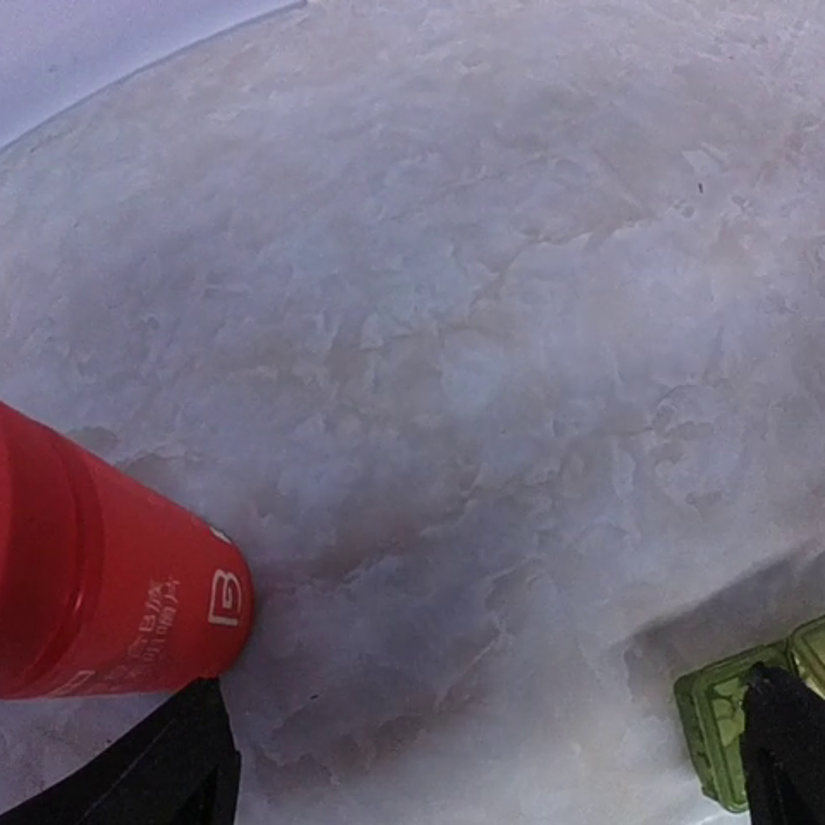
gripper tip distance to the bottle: 71 millimeters
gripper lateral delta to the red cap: 67 millimeters left
